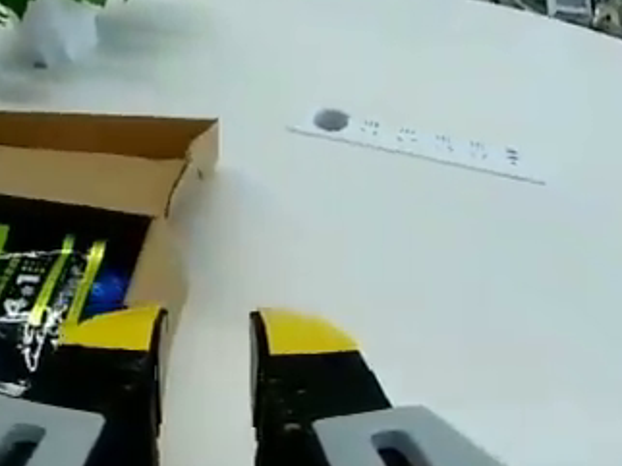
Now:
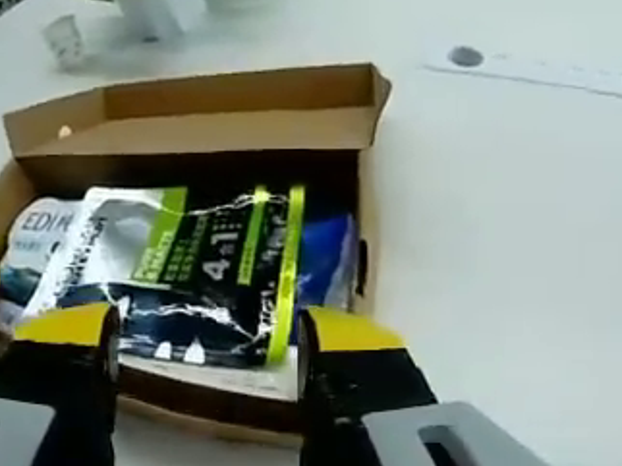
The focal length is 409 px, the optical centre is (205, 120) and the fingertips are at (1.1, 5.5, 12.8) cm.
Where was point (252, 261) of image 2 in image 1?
[45, 304]
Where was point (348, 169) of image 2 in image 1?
[140, 234]
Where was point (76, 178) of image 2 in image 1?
out of view
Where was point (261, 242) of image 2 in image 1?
[56, 289]
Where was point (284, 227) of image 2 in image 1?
[79, 278]
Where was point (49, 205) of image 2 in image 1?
out of view
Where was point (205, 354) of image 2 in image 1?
out of view
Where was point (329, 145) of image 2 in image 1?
[129, 209]
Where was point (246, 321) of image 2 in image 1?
[29, 357]
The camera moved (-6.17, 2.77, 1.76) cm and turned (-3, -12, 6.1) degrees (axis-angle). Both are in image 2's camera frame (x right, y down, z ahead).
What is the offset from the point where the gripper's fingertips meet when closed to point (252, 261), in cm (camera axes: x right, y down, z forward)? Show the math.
Match in image 1: (45, 304)
Lens distortion: too large to triangulate
Depth by eye ≈ 20.9 cm
Right of the camera ≈ 2.5 cm
Down from the camera ≈ 7.5 cm
Offset = (right, down, depth) − fingertips = (2.5, 7.5, 20.9) − (1.1, 5.5, 12.8) = (1.4, 2.0, 8.1) cm
Would closing now pinch that exact spot? no
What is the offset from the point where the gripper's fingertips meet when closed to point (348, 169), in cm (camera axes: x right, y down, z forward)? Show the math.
Match in image 1: (140, 234)
Lens distortion: too large to triangulate
Depth by eye ≈ 22.5 cm
Right of the camera ≈ 8.3 cm
Down from the camera ≈ 2.8 cm
Offset = (right, down, depth) − fingertips = (8.3, 2.8, 22.5) − (1.1, 5.5, 12.8) = (7.2, -2.7, 9.7) cm
Would closing now pinch that exact spot? no
